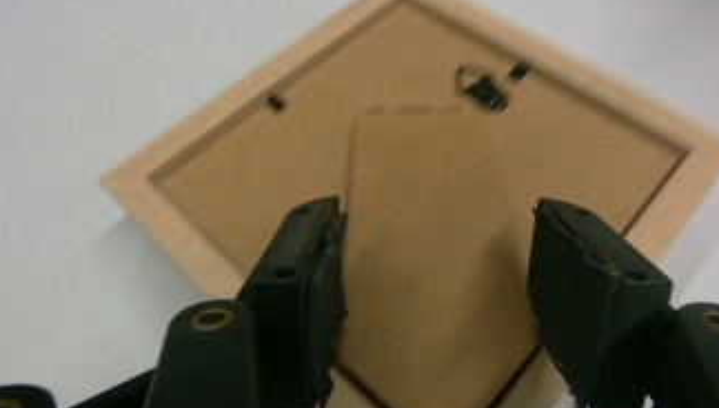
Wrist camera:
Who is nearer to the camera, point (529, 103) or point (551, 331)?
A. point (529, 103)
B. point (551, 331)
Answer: B
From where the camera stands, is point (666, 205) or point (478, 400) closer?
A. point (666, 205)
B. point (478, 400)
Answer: B
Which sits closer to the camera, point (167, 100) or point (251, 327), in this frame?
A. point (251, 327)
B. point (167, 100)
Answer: A
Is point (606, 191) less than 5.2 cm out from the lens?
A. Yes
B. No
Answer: B
